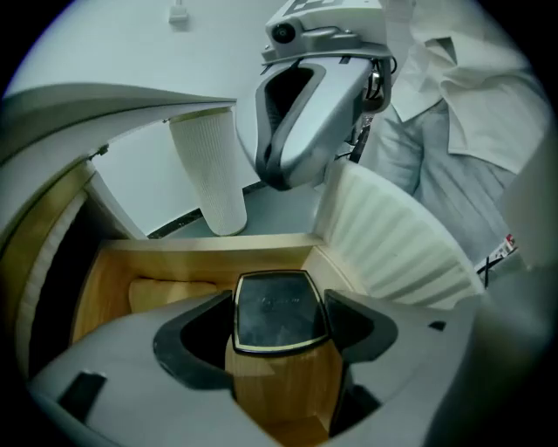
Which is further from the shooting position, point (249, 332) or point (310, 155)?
point (249, 332)

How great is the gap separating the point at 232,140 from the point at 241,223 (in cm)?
52.7

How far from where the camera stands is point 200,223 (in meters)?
1.012

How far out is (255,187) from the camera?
4.164 feet

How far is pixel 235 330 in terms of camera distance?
0.078 m

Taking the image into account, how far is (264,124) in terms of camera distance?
66 mm

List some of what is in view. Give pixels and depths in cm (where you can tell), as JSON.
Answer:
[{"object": "square black compact", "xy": [279, 308], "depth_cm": 9.4}, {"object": "open wooden drawer", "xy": [109, 284]}]

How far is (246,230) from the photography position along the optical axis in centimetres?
94.4

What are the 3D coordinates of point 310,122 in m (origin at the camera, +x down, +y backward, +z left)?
(-0.050, -0.054, -0.016)

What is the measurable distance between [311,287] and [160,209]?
4.003 ft

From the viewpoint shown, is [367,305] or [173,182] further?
[173,182]

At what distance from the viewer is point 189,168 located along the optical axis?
0.496 metres

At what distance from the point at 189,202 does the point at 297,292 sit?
1.176 metres

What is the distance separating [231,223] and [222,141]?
0.482 meters

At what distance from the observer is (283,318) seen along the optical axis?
8.8 cm

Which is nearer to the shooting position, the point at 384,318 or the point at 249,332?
the point at 384,318

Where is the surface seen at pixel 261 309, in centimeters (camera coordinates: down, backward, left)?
(6.6, -9.3, 1.3)

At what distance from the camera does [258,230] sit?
0.943 metres
